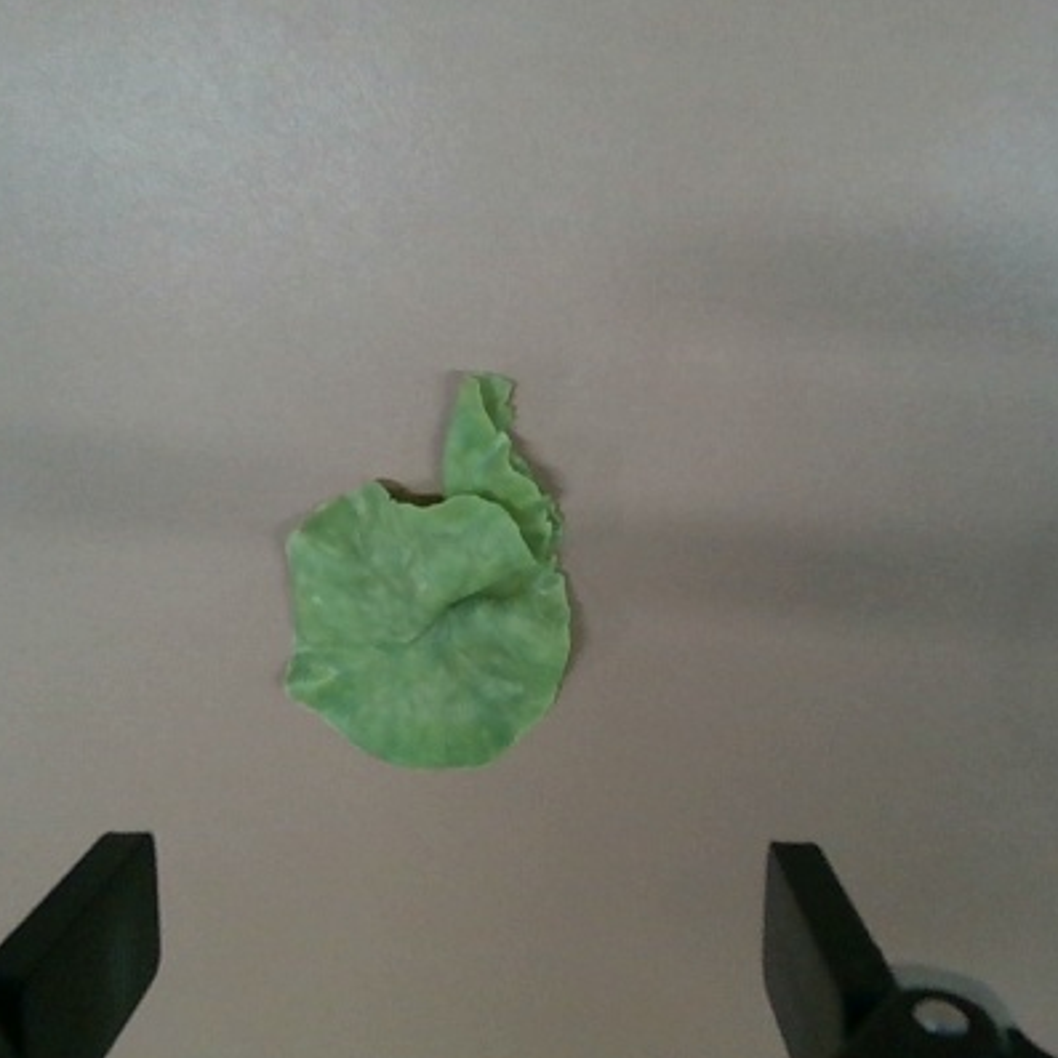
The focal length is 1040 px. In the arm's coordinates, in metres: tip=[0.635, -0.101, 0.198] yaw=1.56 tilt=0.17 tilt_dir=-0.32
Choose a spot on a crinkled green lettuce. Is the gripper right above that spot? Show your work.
Crinkled green lettuce: at (433, 622)
Going straight down, the gripper lands at: (524, 551)
Error right in the picture ≈ -0.033 m
Error up in the picture ≈ -0.028 m
Picture right, in the arm's axes = (cos(yaw), sin(yaw)) = (cos(1.56), sin(1.56)) = (0.011, 1.000)
Picture up, in the arm's axes = (-sin(yaw), cos(yaw)) = (-1.000, 0.011)
Move = error right · picture right + error up · picture up = -0.033 · (0.011, 1.000) + (-0.028) · (-1.000, 0.011) = (0.028, -0.033) m
Target = tip + move = (0.635, -0.101) + (0.028, -0.033) = (0.663, -0.134) m
Distance to move = √(0.028² + (-0.033)²) = 0.043 m
Lined up (within 0.02 m)? 0.043 ≥ 0.02, so no
